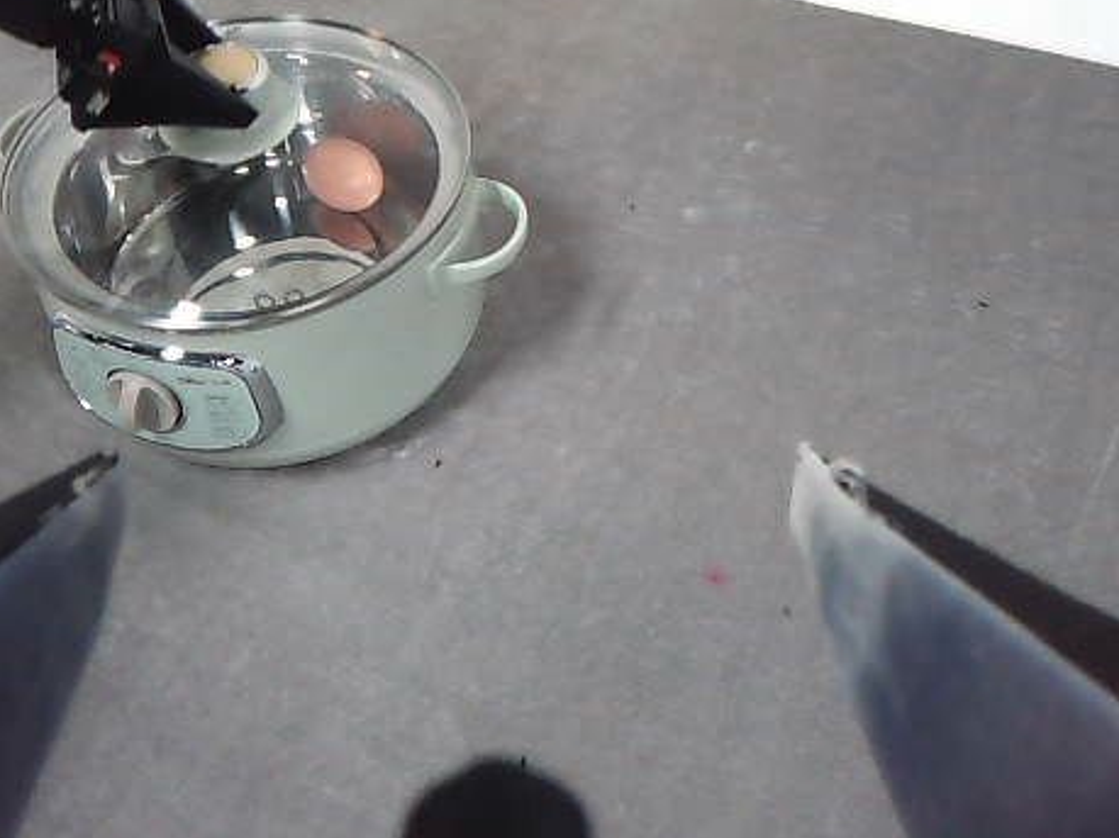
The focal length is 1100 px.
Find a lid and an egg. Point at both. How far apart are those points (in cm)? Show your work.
Lid: pixel (147, 235), depth ≈ 66.2 cm
Egg: pixel (342, 169), depth ≈ 65.8 cm
Gap in the image plane ≈ 12.4 cm
Depth gap = 66.2 - 65.8 = 0.4 cm
Straight-line distance = √(gap in the image plane² + depth gap²) = √(12.4² + 0.4²) = 12.4 cm
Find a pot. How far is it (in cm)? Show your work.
Pixel: (249, 322)
Edges: (54, 336), (470, 154)
Size in pixels = √((470 - 54)² + (336 - 154)²) = 454 px
True size ≈ 22.7 cm
Distance = focal length × true size / size in pixels = 1100 × 22.7 / 454 = 55.0 cm
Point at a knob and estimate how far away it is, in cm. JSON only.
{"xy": [147, 405], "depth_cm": 53.2}
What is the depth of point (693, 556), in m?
0.56
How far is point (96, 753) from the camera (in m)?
0.50
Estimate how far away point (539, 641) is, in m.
0.53
